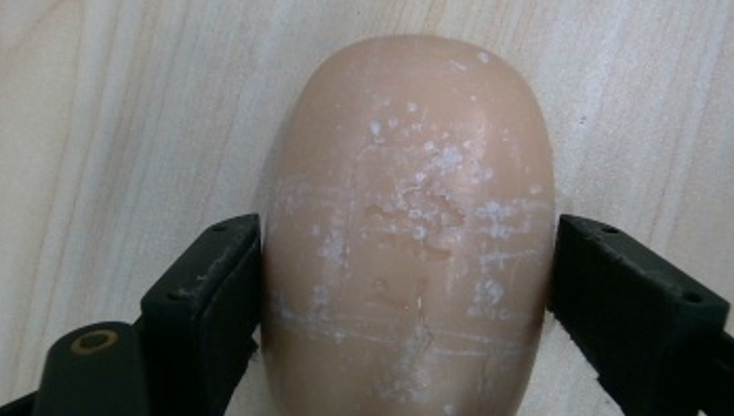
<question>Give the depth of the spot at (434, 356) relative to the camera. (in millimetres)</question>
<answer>Roughly 73 millimetres from the viewpoint.</answer>
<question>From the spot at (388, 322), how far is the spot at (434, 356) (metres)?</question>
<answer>My estimate is 0.009 metres.</answer>
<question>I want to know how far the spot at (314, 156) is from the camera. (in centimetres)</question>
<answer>I'd estimate 8.0 centimetres.</answer>
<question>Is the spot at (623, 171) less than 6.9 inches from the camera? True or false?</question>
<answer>True.</answer>
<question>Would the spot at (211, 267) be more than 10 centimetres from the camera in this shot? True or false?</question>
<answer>False.</answer>
